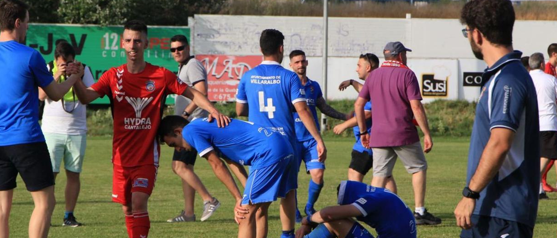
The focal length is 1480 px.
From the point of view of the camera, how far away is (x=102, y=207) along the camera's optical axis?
20402 mm

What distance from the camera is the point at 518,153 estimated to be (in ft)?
25.1

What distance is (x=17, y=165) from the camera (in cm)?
1162

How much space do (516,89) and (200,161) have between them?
1106 inches

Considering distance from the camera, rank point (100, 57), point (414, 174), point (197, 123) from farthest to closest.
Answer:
point (100, 57), point (414, 174), point (197, 123)

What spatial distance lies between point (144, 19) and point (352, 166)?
47.0 meters

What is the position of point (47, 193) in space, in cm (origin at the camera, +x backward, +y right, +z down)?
(-1183, -185, 60)

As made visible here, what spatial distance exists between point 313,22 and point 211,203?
4942 cm

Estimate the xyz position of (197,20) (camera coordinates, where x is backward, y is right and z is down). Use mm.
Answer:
(-64058, -3514, -4277)

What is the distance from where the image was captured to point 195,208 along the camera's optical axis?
2033cm

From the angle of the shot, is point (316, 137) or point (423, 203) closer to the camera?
point (316, 137)

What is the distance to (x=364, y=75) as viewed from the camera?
19158 millimetres

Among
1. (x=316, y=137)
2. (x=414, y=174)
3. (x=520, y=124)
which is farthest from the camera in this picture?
(x=414, y=174)

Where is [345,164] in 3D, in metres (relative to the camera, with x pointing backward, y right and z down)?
(-34.03, 1.53, 1.04)

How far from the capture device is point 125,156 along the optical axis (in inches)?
500

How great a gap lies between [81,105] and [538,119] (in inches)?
401

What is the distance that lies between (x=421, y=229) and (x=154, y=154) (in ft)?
15.2

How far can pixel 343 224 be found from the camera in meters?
12.1

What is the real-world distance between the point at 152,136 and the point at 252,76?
2018 mm

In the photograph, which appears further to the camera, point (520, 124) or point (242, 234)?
point (242, 234)

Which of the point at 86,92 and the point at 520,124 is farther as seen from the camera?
the point at 86,92

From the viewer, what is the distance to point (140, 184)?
1269 cm

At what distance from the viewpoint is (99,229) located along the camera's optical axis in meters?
16.6
